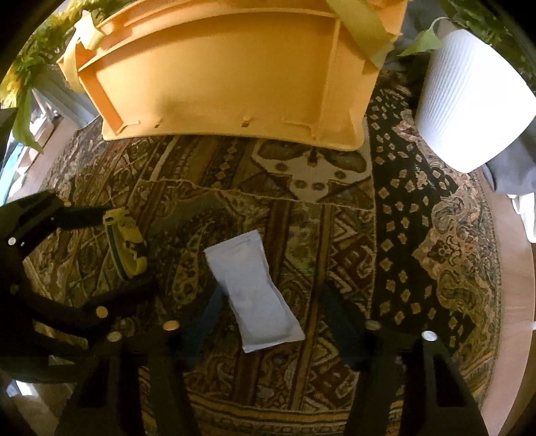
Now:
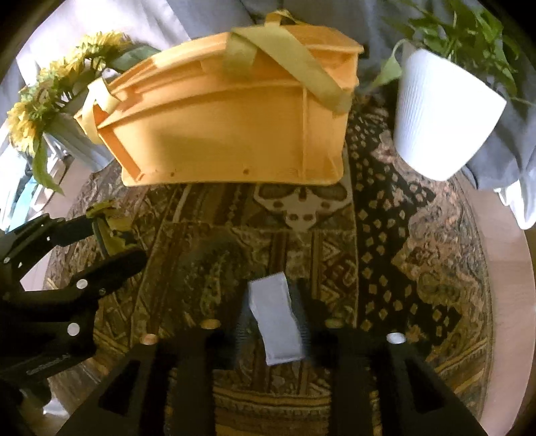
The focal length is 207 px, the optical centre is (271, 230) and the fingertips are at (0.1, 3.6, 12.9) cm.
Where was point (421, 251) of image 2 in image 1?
[444, 246]
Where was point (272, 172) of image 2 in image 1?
[278, 127]
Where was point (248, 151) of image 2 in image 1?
[252, 98]
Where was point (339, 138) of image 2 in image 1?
[363, 100]
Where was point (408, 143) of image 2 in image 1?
[435, 125]
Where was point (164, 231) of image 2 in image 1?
[138, 191]
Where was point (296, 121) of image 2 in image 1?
[319, 66]
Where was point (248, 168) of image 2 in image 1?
[249, 120]
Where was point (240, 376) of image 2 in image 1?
[217, 383]
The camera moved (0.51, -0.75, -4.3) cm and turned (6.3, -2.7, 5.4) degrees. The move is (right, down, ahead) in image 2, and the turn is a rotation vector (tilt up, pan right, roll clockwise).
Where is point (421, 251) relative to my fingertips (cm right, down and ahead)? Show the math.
Same point in image 1: (444, 246)
Lens distortion: too large to triangulate
Estimated depth ≈ 16.3 cm
Right of the camera ≈ 14.9 cm
Down from the camera ≈ 2.1 cm
From the fingertips = (right, down, depth) - fingertips = (14.9, 2.1, 16.3) - (0.1, 3.6, 12.9) = (14.8, -1.5, 3.4) cm
Between the fingers? no
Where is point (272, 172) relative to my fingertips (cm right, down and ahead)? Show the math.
Same point in image 1: (278, 127)
Lens distortion: too large to triangulate
Estimated depth ≈ 20.4 cm
Right of the camera ≈ 0.1 cm
Down from the camera ≈ -5.9 cm
From the fingertips = (right, down, depth) - fingertips = (0.1, -5.9, 20.4) - (0.1, 3.6, 12.9) = (0.0, -9.5, 7.5) cm
Between the fingers? no
